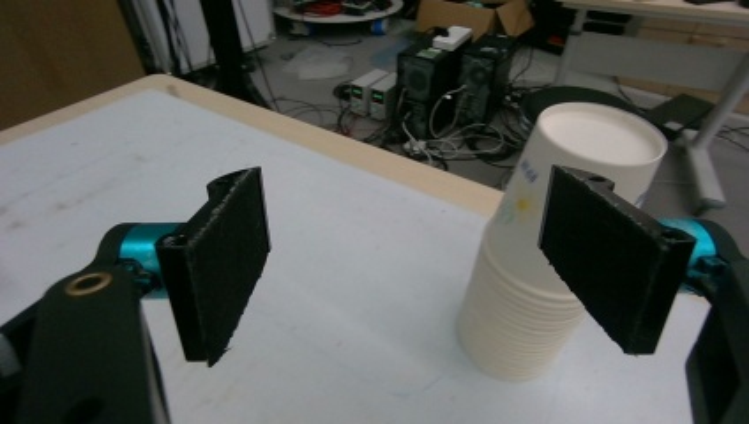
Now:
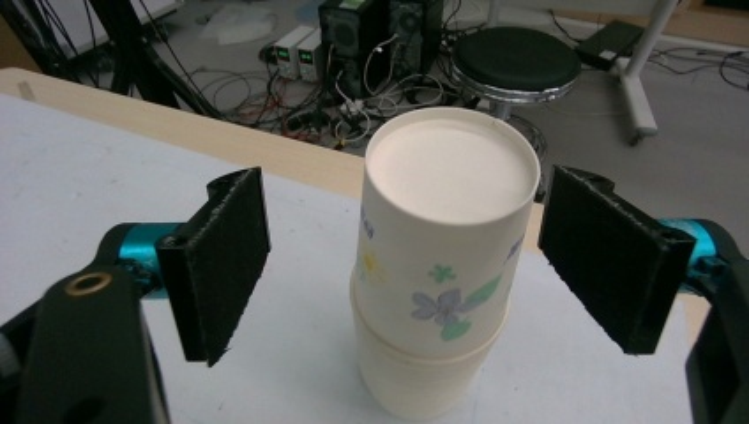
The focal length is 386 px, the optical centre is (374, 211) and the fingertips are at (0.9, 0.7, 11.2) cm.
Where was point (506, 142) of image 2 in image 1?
[636, 130]
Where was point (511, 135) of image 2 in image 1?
[640, 127]
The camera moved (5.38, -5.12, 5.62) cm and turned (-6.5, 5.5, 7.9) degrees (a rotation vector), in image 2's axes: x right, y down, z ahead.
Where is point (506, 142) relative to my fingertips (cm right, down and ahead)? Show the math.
Match in image 1: (636, 130)
Lens distortion: small
With the camera's turn undone = (636, 130) rotated by (6.5, -5.5, -7.9) degrees = (577, 57)
Shift in y = 57 - 142 = -85 px
Pixels from centre = 57 - 211 = -154 px
Depth = (focal length * move down - pixels from centre * move ahead) / shift = (386 * (-5.12) - (-154) * 5.62) / (-85) = (-1976.32 - (-865.48)) / (-85) = -1110.84 / (-85) = 13.1 cm
Right of the camera = (x - centre x) * depth / focal length = (506 - 374) * 13.1 / 386 = 4.5 cm
Down from the camera = (y - centre y) * depth / focal length = (142 - 211) * 13.1 / 386 = -2.3 cm
Offset = (right, down, depth) - fingertips = (4.5, -2.3, 13.1) - (0.9, 0.7, 11.2) = (3.6, -3.0, 1.9) cm
Between the fingers? no
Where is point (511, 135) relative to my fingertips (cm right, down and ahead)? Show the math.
Match in image 1: (640, 127)
Lens distortion: small
With the camera's turn undone = (640, 127) rotated by (6.5, -5.5, -7.9) degrees = (581, 53)
Shift in y = 53 - 135 = -82 px
Pixels from centre = 53 - 211 = -158 px
Depth = (focal length * move down - pixels from centre * move ahead) / shift = (386 * (-5.12) - (-158) * 5.62) / (-82) = (-1976.32 - (-887.96)) / (-82) = -1088.36 / (-82) = 13.3 cm
Right of the camera = (x - centre x) * depth / focal length = (511 - 374) * 13.3 / 386 = 4.7 cm
Down from the camera = (y - centre y) * depth / focal length = (135 - 211) * 13.3 / 386 = -2.6 cm
Offset = (right, down, depth) - fingertips = (4.7, -2.6, 13.3) - (0.9, 0.7, 11.2) = (3.8, -3.3, 2.1) cm
Between the fingers? no
